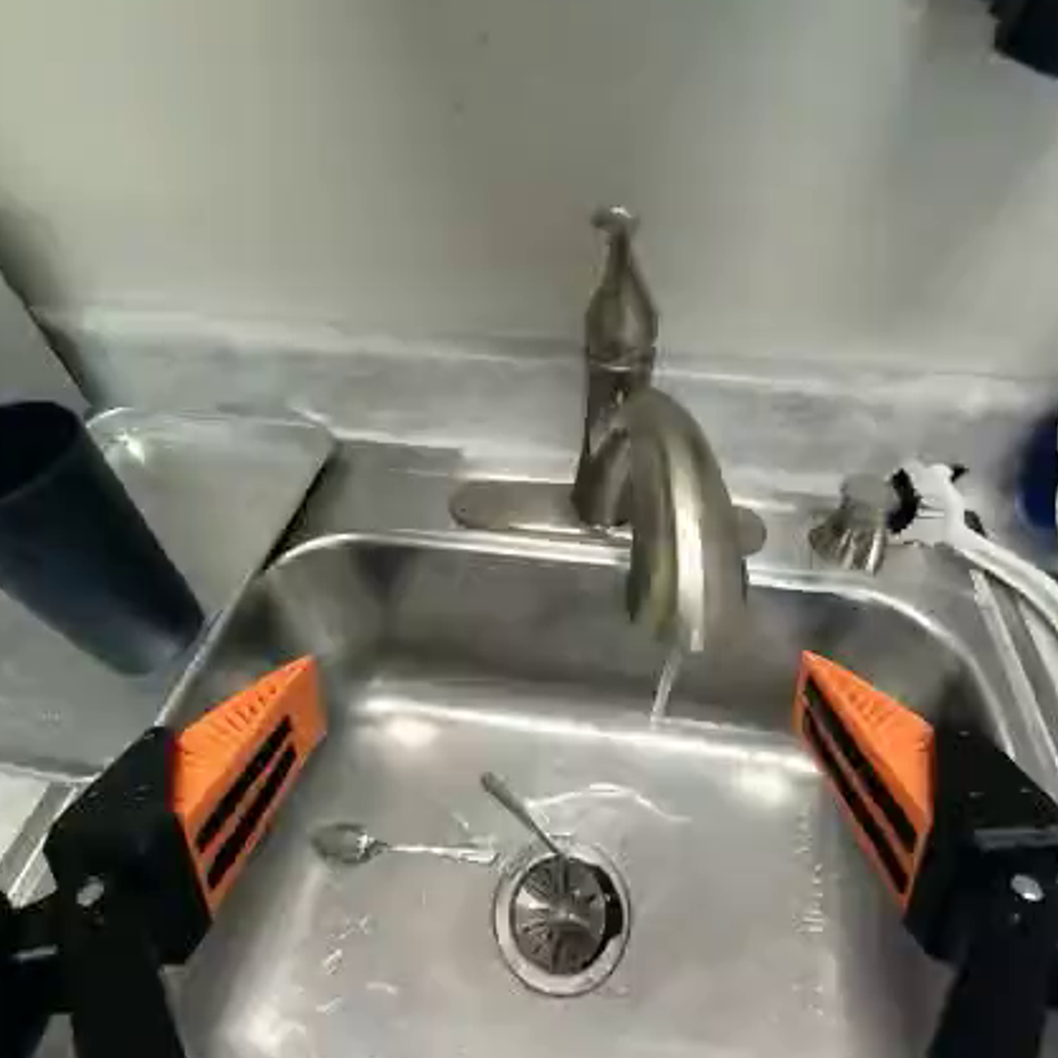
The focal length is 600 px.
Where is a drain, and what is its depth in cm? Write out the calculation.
Location: (560, 902)
Edges: (494, 921), (628, 921)
Size in pixels = 628 - 494 = 134 px
Real size ≈ 10.8 cm
Distance from the camera = focal length * real size / size in pixels = 600 * 10.8 / 134 = 48.4 cm
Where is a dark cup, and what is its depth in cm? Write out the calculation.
Location: (69, 558)
Edges: (14, 595), (110, 471)
Size in pixels = sqrt((110 - 14)^2 + (595 - 471)^2) = 157 px
Real size ≈ 8.2 cm
Distance from the camera = focal length * real size / size in pixels = 600 * 8.2 / 157 = 31.3 cm
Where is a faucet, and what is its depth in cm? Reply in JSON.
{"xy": [649, 477], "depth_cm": 25.8}
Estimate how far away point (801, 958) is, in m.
0.465
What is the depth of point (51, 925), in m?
0.101
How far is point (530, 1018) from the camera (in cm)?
44.6
